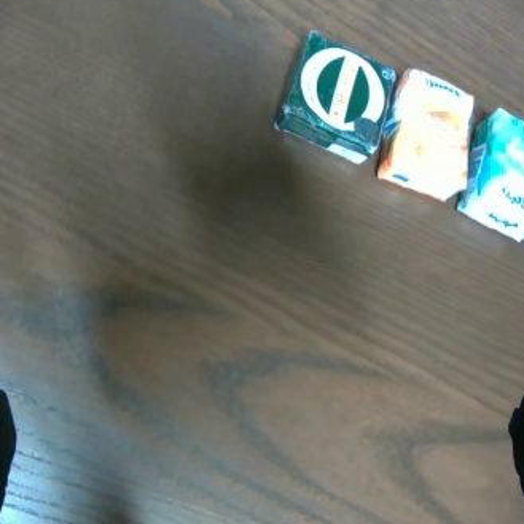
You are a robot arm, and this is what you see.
(1) Please tell me the depth of the green pack as seen from the camera. Give it in inches.
Solution: 12.4 inches
(2) Is the green pack to the gripper's left or to its right?
Solution: Right
